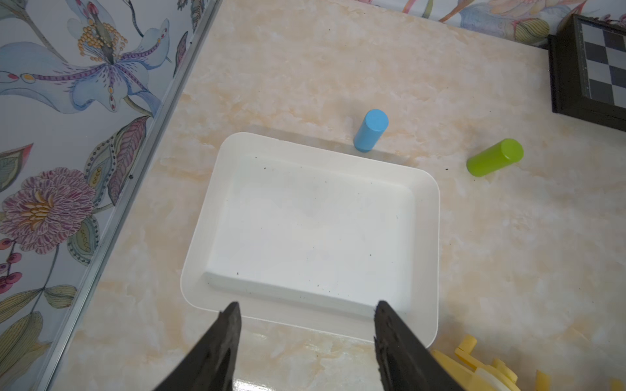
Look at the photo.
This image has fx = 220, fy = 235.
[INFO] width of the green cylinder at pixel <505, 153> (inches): 1.1
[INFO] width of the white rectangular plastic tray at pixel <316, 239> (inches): 10.8
